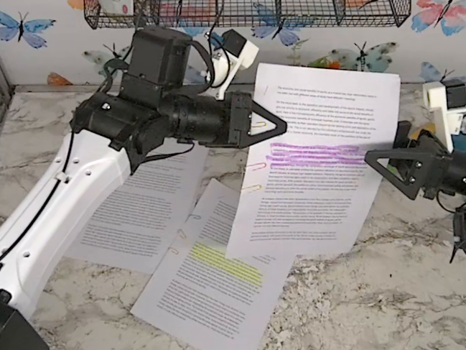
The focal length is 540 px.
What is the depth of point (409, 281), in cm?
94.3
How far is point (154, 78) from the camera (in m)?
0.588
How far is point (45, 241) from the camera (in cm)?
47.3
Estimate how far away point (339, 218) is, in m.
0.803
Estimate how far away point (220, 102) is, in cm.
66.6
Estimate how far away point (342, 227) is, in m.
0.813
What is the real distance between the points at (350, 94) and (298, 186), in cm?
14.5
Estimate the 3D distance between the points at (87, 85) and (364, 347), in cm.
82.3
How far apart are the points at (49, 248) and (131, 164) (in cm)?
12.3
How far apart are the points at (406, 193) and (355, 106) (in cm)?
13.9
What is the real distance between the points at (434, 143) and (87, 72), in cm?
81.6
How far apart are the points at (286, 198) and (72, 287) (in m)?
0.431
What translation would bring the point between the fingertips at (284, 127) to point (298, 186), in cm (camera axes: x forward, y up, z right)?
3.1, -8.1, 2.2
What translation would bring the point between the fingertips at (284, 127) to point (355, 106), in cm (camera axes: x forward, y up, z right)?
2.0, 3.0, 9.8
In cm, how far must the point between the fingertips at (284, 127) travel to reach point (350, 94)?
10.5
